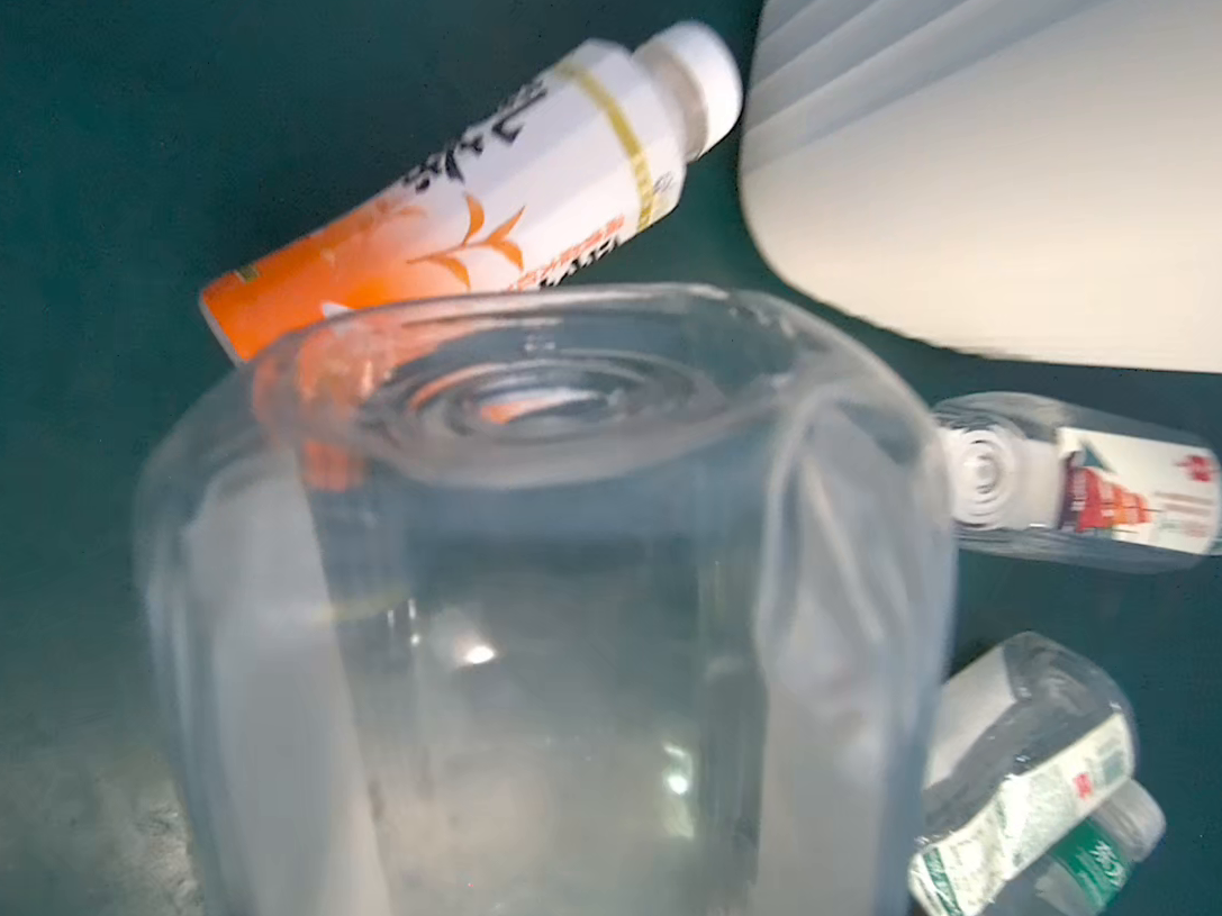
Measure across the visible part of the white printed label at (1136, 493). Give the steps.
Physical size ≈ 4.1 cm
Edges: (1128, 542), (1146, 438)
Size in pixels = √((1146 - 1128)² + (542 - 438)²) = 106 px
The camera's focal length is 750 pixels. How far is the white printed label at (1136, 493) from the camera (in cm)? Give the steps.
Distance = focal length · physical size / size in pixels = 750 · 4.1 / 106 = 29.0 cm
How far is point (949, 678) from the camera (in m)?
0.366
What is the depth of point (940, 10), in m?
0.198
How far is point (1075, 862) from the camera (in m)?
0.341
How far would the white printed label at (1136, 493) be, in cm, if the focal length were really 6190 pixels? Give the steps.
Distance = focal length · physical size / size in pixels = 6190 · 4.1 / 106 = 239.4 cm
